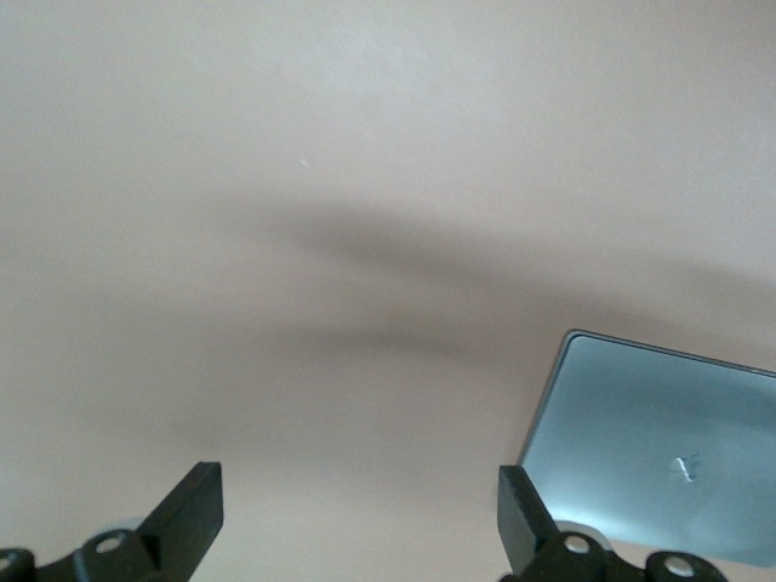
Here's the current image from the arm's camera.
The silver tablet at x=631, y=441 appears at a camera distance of 44.4 centimeters.
